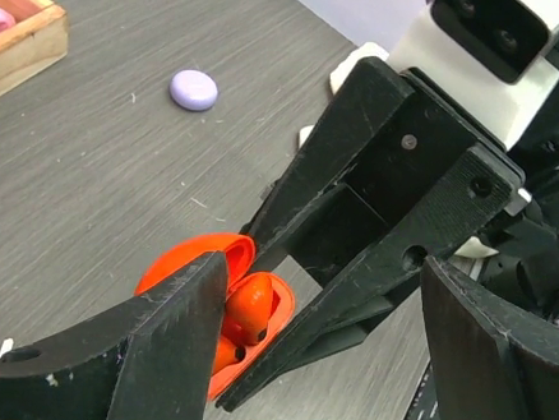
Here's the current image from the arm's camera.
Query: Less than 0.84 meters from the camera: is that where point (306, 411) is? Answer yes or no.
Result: Yes.
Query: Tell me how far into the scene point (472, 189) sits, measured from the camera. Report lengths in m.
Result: Roughly 0.166 meters.
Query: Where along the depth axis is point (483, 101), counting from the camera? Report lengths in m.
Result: Roughly 0.177 meters.
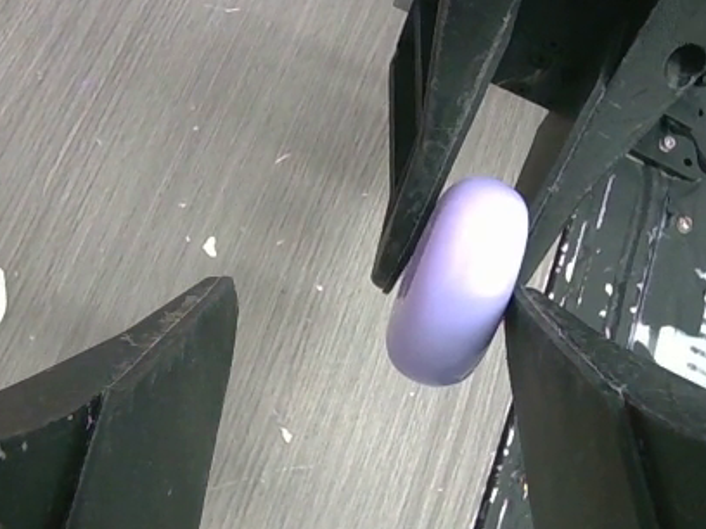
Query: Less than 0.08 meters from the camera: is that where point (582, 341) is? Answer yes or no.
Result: No.
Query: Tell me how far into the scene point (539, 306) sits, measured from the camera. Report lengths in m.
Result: Roughly 0.126 meters.
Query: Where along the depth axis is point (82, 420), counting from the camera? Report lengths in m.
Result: Roughly 0.076 meters.
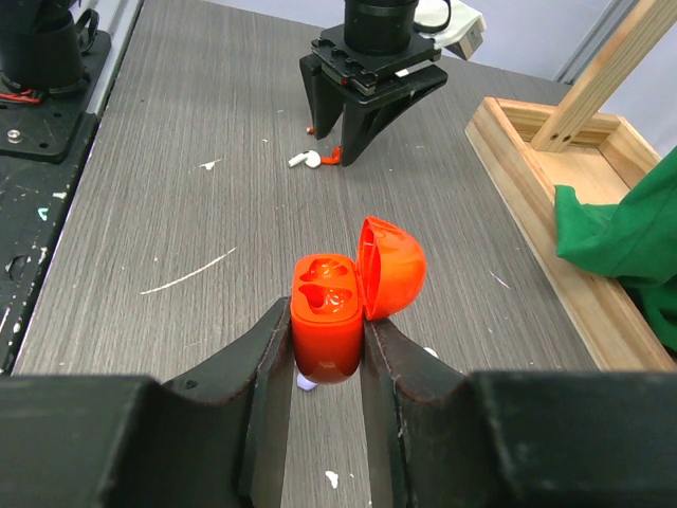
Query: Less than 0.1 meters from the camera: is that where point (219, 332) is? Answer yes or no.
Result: No.
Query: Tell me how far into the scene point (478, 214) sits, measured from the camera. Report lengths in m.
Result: Roughly 0.443 meters.
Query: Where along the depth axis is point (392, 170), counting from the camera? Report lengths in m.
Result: Roughly 0.448 meters.
